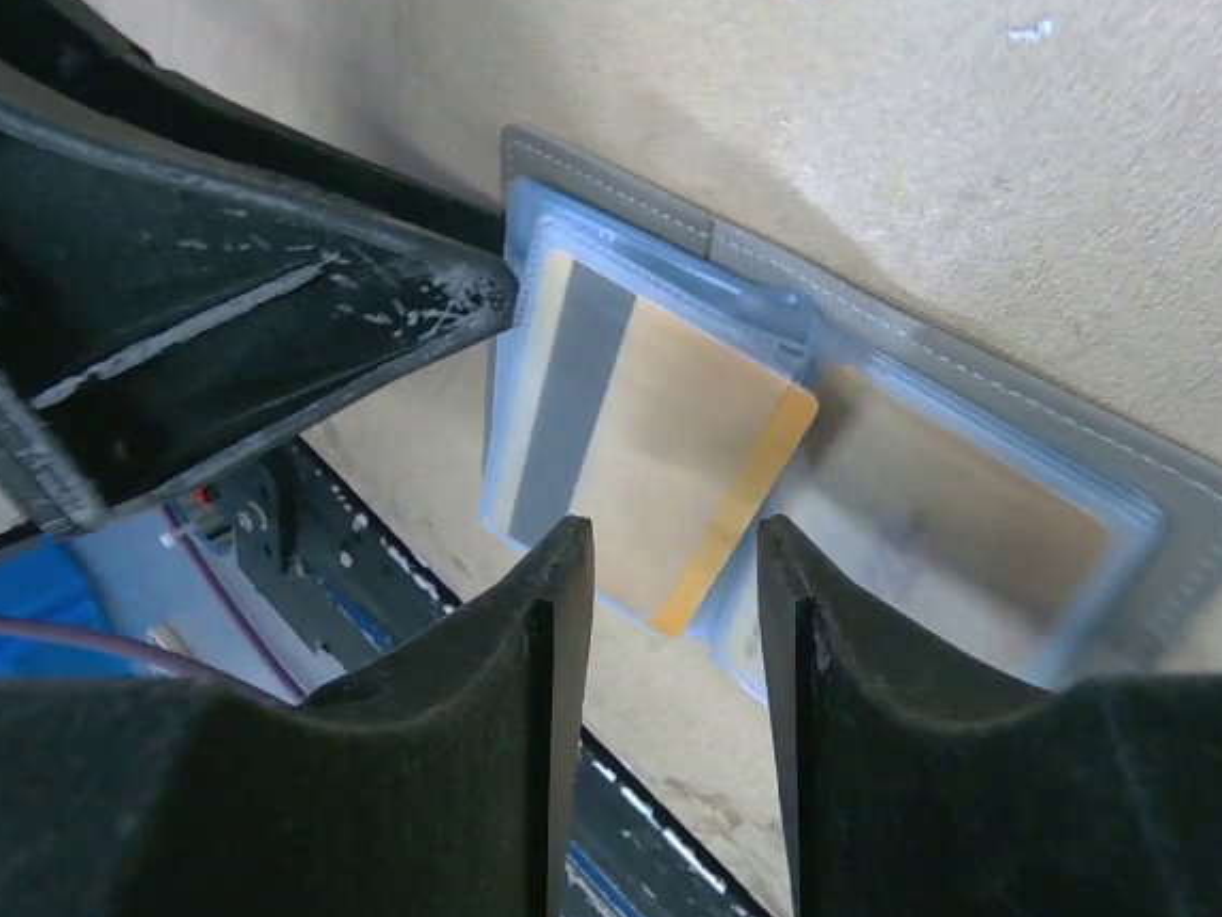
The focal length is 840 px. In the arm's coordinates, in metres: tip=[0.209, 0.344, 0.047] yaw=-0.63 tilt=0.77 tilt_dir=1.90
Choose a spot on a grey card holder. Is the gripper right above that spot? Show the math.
Grey card holder: pixel (1214, 515)
Going straight down, the gripper lands at: (744, 483)
Offset right in the image ≈ 0.075 m
Offset up in the image ≈ 0.015 m, after correcting for the viewing angle (in raw pixels, the point is below the landing spot)
Image right, in the arm's axes = (cos(yaw), sin(yaw)) = (cos(-0.63), sin(-0.63)) = (0.808, -0.589)
Image up, in the arm's axes = (-sin(yaw), cos(yaw)) = (0.589, 0.808)
Move = offset right × image right + offset up × image up = 0.075 × (0.808, -0.589) + 0.015 × (0.589, 0.808) = (0.069, -0.032) m
Goal = tip + move = (0.209, 0.344) + (0.069, -0.032) = (0.278, 0.312) m
Distance to move = √(0.069² + (-0.032)²) = 0.076 m
Lined up (within 0.02 m)? 0.076 ≥ 0.02, so no
